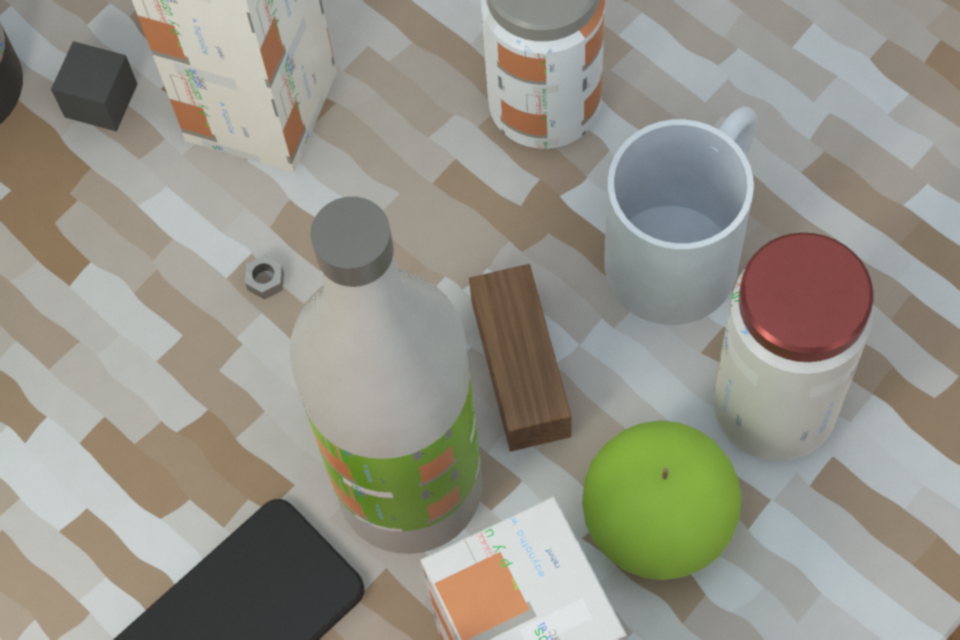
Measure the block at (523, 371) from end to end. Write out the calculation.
Physical span: about 9.3 cm
Edges: (498, 271), (542, 443)
Apparent span = sqrt((542 - 498)^2 + (443 - 271)^2) = 178 px
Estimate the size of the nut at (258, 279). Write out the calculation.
Physical span: about 2.2 cm
Edges: (246, 286), (282, 268)
Apparent span = sqrt((282 - 246)^2 + (286 - 268)^2) = 40 px
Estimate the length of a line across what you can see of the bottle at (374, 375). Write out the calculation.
Physical span: about 7.3 cm
Edges: (297, 385), (468, 363)
Apparent span = sqrt((468 - 297)^2 + (385 - 363)^2) = 172 px
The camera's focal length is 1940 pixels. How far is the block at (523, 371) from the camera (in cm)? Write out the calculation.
Depth = focal length * physical span / apparent span = 1940 * 9.3 / 178 = 101.4 cm
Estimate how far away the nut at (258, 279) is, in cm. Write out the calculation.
Depth = focal length * physical span / apparent span = 1940 * 2.2 / 40 = 106.7 cm
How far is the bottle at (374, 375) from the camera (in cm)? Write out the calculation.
Depth = focal length * physical span / apparent span = 1940 * 7.3 / 172 = 82.3 cm
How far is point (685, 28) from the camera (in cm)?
110.3
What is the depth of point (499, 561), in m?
0.847
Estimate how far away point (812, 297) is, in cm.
87.3
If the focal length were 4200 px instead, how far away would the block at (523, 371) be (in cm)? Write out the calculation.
Depth = focal length * physical span / apparent span = 4200 * 9.3 / 178 = 219.4 cm
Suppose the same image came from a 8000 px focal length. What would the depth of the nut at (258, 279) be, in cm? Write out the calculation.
Depth = focal length * physical span / apparent span = 8000 * 2.2 / 40 = 440.0 cm
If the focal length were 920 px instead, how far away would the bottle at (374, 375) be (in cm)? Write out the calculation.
Depth = focal length * physical span / apparent span = 920 * 7.3 / 172 = 39.0 cm
